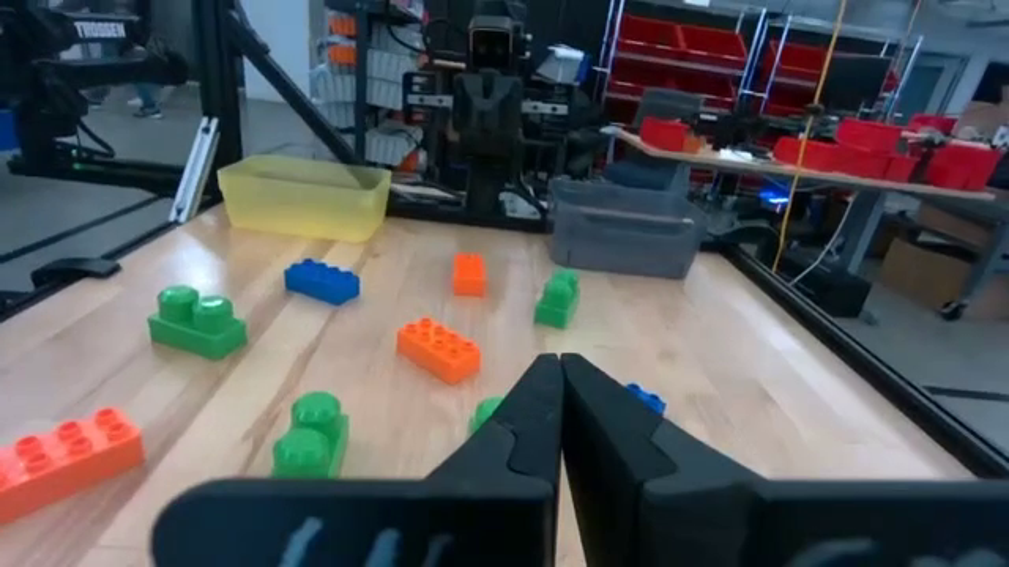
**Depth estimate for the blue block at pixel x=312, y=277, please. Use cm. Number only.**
46.5

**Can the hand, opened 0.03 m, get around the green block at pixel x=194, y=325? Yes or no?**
No

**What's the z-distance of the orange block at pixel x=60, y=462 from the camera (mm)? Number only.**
247

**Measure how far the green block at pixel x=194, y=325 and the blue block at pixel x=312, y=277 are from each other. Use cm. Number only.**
11.8

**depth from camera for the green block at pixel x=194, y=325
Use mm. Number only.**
363

